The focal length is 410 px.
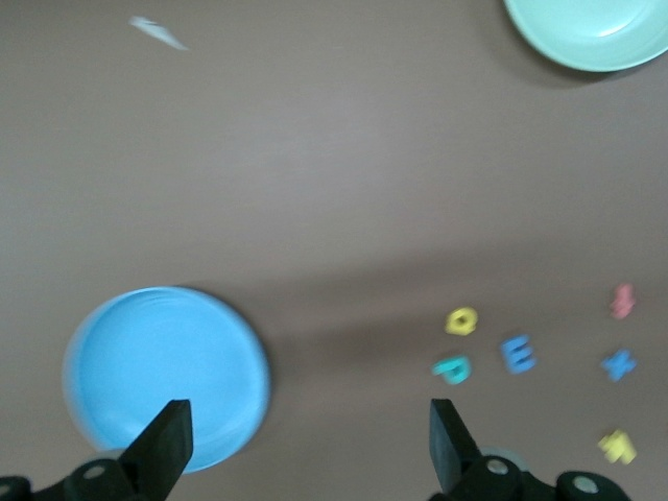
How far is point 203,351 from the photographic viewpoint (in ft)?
1.382

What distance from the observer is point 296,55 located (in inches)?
15.44

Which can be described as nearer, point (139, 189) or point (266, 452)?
point (139, 189)

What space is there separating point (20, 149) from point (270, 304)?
0.294 metres

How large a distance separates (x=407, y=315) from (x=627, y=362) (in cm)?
24.0

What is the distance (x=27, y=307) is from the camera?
42.2cm

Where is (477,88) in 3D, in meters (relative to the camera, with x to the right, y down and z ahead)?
(0.138, -0.165, 0.397)

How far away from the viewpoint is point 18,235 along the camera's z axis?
412 mm

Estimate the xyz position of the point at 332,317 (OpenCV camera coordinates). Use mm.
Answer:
(-5, 66, 424)

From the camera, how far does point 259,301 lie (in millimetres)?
421

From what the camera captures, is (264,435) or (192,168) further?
(264,435)

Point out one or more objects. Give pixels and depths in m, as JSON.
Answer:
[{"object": "blue plate", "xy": [157, 376], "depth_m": 0.425}, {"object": "pale green plate", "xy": [595, 32], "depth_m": 0.386}]

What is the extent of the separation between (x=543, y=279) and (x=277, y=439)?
332mm

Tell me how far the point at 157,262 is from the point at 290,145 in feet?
0.599

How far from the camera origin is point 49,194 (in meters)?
0.407

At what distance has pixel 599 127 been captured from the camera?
402 mm

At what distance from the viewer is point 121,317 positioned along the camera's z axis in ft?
1.347
